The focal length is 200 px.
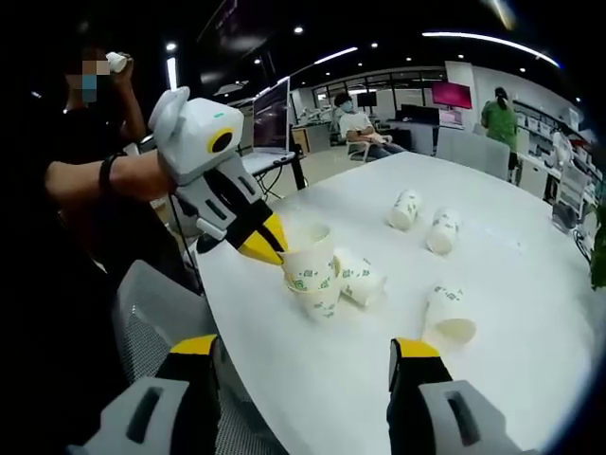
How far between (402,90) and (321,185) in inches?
208.12

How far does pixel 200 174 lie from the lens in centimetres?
17.1

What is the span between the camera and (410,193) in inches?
16.16

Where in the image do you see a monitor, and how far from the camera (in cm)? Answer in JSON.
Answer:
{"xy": [275, 110], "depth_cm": 54.1}

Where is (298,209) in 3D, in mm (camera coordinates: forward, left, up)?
(596, 14, 100)

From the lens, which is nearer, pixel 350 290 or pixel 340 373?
pixel 340 373

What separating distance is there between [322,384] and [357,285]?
14.4 centimetres

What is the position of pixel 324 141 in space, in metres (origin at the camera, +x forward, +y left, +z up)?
(4.766, -0.548, 2.678)

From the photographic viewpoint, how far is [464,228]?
37.4cm

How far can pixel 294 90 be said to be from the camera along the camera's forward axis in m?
5.07

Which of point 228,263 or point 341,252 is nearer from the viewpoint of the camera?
point 341,252

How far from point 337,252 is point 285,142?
397 millimetres

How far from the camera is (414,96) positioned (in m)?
3.43

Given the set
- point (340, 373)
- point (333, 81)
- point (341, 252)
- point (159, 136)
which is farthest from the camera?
point (333, 81)

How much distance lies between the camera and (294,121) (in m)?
5.34

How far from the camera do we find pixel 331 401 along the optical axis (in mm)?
184

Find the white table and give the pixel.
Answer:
(529, 284)

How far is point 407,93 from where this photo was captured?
3502mm

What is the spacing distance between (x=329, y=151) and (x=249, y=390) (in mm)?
5152
